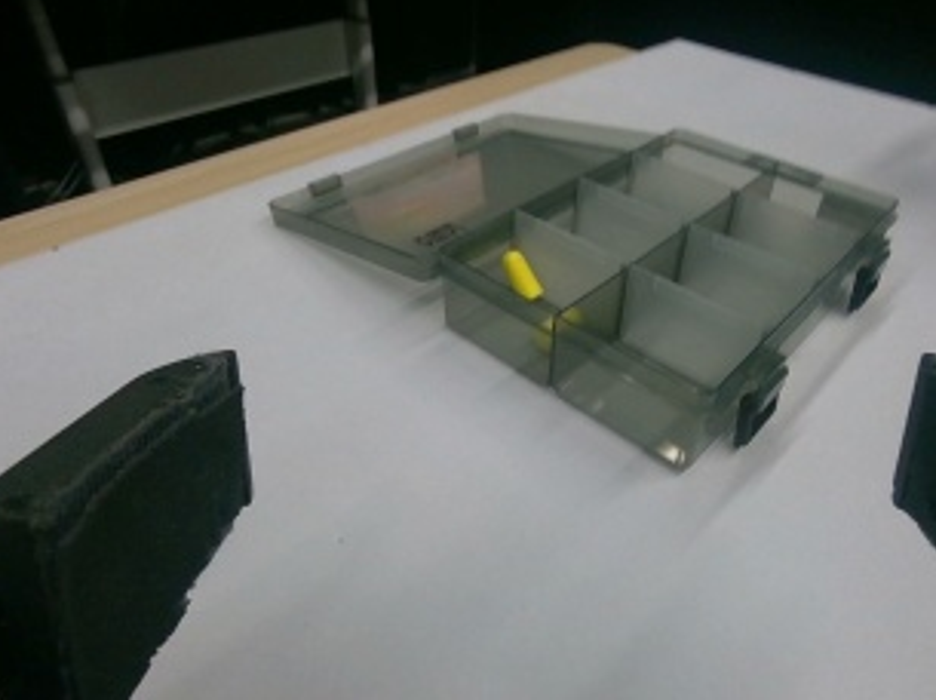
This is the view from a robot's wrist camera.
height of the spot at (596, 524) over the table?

Its height is 0 mm.

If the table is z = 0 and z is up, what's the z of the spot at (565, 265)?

Its height is 29 mm.

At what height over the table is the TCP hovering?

The drop is 118 mm.

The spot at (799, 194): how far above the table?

It's 30 mm up.

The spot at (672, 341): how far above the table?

It's 19 mm up.

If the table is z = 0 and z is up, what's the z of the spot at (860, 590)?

It's 0 mm up.

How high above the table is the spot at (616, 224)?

Its height is 27 mm.

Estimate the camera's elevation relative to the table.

It's 196 mm up.

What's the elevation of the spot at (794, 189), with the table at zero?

It's 32 mm up.

